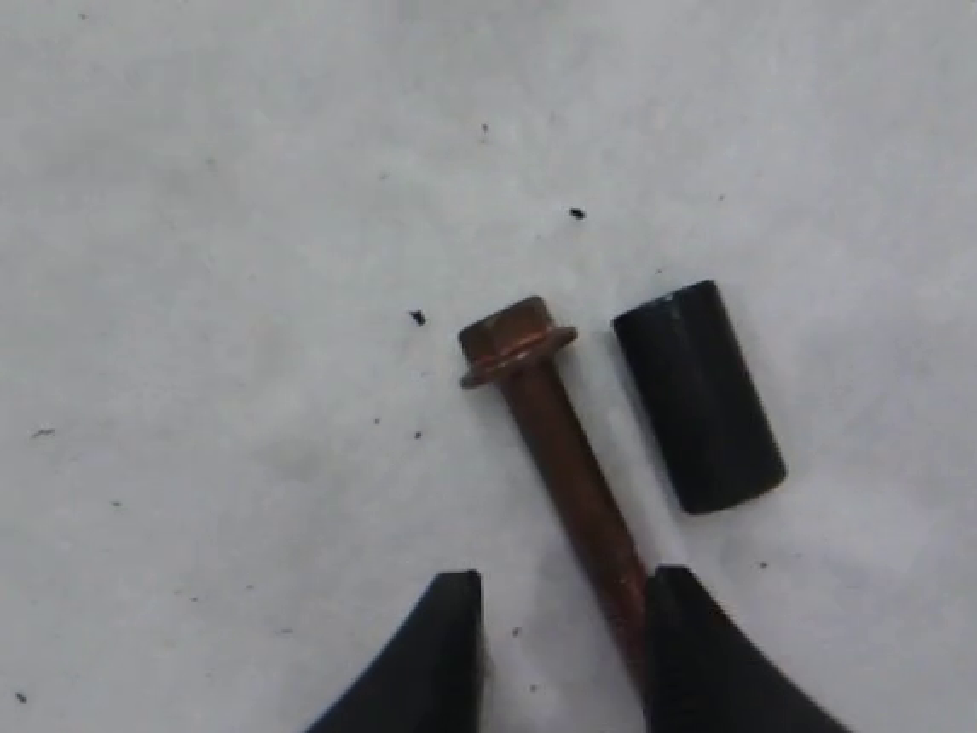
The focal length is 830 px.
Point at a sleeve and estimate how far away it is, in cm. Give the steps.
Position in the image: (701, 394)
Edges: (660, 296), (739, 503)
Size in pixels = sqrt((739 - 660)^2 + (503 - 296)^2) = 222 px
Physical size ≈ 3.4 cm
Distance = focal length * physical size / size in pixels = 830 * 3.4 / 222 = 12.7 cm
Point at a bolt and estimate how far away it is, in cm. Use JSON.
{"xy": [546, 425], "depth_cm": 13.0}
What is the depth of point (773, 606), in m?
0.15
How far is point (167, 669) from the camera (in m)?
0.15
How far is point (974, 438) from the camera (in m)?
0.14
